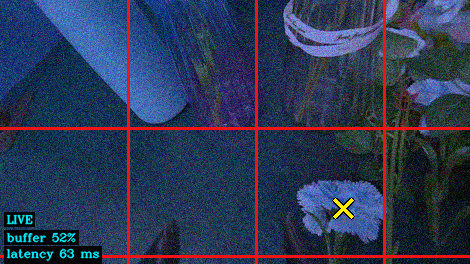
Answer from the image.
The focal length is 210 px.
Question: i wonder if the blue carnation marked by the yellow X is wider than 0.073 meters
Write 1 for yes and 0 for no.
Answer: 0

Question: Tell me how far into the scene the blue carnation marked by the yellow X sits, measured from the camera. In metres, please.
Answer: 0.177

